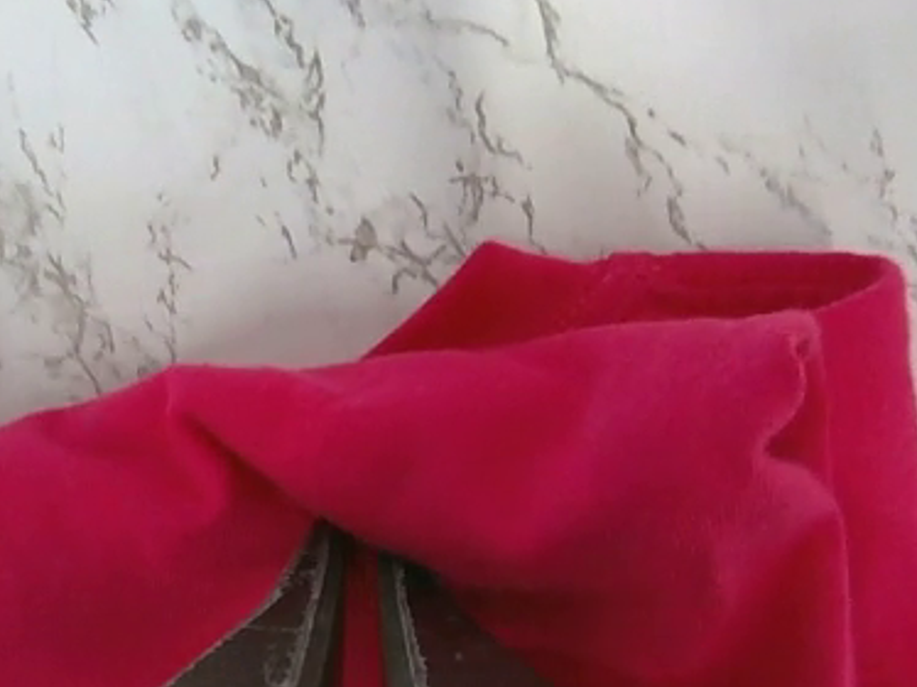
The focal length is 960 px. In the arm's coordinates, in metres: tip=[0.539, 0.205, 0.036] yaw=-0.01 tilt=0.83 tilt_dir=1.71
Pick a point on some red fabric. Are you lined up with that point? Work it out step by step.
Red fabric: pixel (653, 460)
Where the gripper would land, going straight down: (360, 547)
Offset right in the image ≈ 0.040 m
Offset up in the image ≈ 0.016 m
Image right, in the arm's axes = (cos(yaw), sin(yaw)) = (cos(-0.01), sin(-0.01)) = (1.000, -0.010)
Image up, in the arm's axes = (-sin(yaw), cos(yaw)) = (0.010, 1.000)
Move = offset right * image right + offset up * image up = 0.040 * (1.000, -0.010) + 0.016 * (0.010, 1.000) = (0.040, 0.016) m
New position = tip + move = (0.539, 0.205) + (0.040, 0.016) = (0.579, 0.221) m
Length of the move = sqrt(0.040^2 + 0.016^2) = 0.043 m
Lined up (within 0.02 m)? 0.043 >= 0.02, so no
